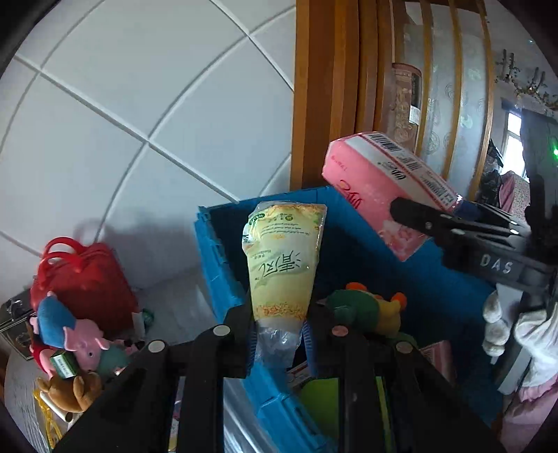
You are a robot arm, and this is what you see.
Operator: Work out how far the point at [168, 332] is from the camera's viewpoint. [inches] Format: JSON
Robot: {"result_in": 18.4}
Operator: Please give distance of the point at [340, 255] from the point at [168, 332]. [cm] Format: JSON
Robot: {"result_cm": 52.3}
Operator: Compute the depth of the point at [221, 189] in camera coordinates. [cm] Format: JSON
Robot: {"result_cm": 62.4}
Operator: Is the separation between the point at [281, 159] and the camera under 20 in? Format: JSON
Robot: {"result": false}
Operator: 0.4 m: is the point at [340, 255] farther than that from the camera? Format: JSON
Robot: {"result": true}
